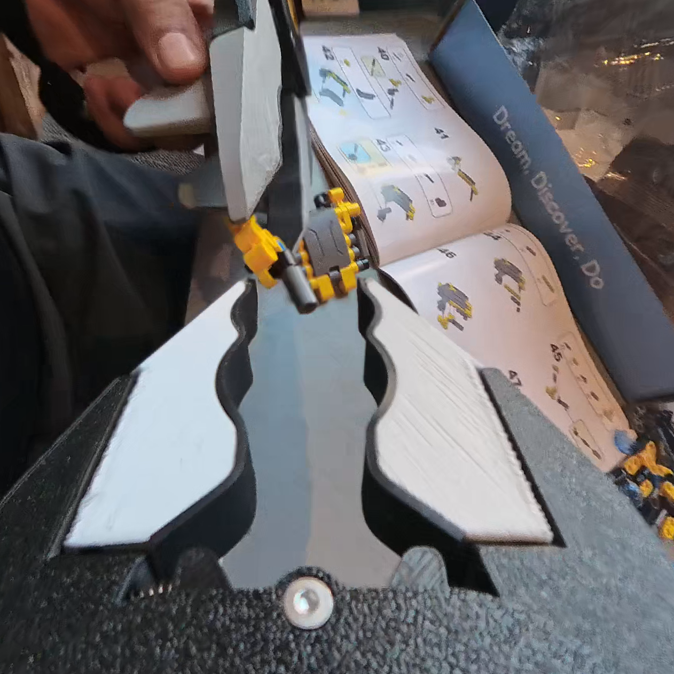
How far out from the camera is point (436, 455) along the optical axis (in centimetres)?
7.8

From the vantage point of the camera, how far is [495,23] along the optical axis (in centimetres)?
35.2

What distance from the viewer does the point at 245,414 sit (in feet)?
0.697

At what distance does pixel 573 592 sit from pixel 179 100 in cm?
17.4

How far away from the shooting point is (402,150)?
0.983 ft

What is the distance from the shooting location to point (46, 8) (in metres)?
0.183

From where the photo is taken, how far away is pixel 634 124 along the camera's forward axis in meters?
0.314

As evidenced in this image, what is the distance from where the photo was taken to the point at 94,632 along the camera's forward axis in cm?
4.8

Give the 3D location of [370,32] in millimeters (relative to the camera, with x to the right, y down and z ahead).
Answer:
(26, -248, 347)

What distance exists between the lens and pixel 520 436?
0.082 meters

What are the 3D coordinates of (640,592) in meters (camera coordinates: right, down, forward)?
(0.040, 0.034, 0.060)

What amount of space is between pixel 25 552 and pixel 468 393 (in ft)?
0.263

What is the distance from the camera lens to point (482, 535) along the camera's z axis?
66mm

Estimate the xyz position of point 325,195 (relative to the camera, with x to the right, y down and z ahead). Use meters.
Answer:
(-0.008, -0.086, 0.260)

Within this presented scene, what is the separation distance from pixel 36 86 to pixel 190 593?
114.2cm
